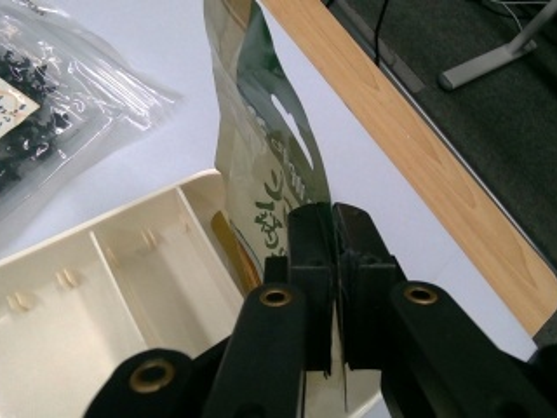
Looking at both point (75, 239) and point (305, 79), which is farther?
point (305, 79)

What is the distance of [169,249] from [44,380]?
0.096 meters

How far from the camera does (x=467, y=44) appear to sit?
1.432 metres

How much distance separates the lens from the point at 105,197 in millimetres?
257

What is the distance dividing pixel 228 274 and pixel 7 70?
20.2 centimetres

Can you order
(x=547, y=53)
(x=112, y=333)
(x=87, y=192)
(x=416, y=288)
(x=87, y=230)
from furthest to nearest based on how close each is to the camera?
(x=547, y=53) > (x=87, y=192) > (x=112, y=333) > (x=87, y=230) > (x=416, y=288)

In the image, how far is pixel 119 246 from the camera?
0.227 m

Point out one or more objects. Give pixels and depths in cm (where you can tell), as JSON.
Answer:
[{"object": "tray", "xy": [56, 262], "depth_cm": 20.6}, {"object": "pouch", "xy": [274, 147]}]

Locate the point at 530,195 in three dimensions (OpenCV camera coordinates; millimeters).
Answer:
(844, -44, 1228)

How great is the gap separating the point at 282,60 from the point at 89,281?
0.232 m

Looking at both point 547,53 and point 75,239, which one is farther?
point 547,53

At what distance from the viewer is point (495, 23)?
151.3cm

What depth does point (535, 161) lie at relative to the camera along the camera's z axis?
4.214ft

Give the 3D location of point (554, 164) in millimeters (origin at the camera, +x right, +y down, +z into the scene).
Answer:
(980, -158, 1295)

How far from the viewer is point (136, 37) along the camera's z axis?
31.1cm

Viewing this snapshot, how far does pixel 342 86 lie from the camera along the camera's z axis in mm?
350

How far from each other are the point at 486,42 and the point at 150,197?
5.478 feet

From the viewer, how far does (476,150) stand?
1.252 meters
